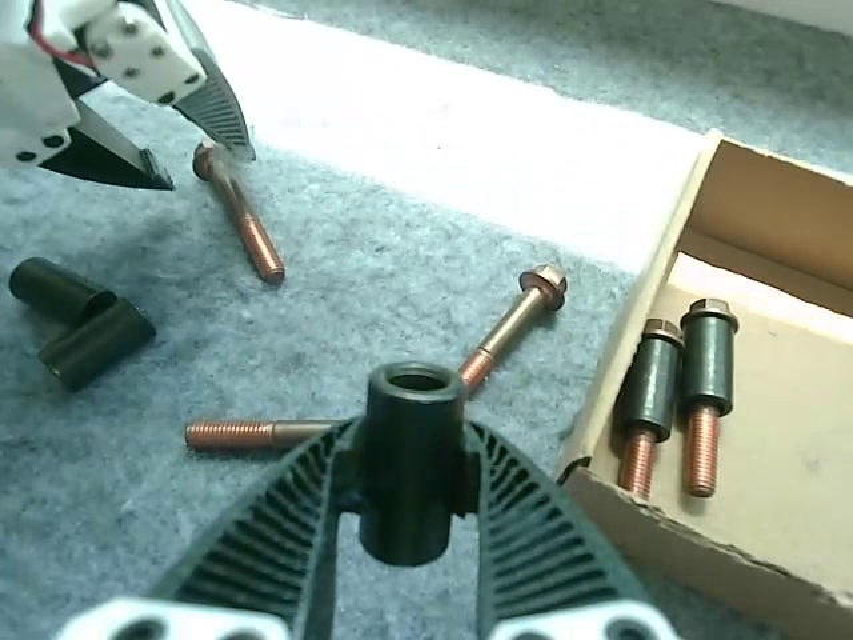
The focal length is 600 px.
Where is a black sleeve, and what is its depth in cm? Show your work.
Location: (412, 472)
Opposite edges: (398, 566), (419, 363)
Size in pixels = sqrt((419 - 398)^2 + (566 - 363)^2) = 204 px
Physical size: about 4.0 cm
Depth = focal length * physical size / size in pixels = 600 * 4.0 / 204 = 11.8 cm
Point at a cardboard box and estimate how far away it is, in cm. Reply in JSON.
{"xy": [780, 202], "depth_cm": 24.3}
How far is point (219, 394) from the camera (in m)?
0.21
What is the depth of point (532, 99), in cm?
31.9
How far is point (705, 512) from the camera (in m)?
0.20
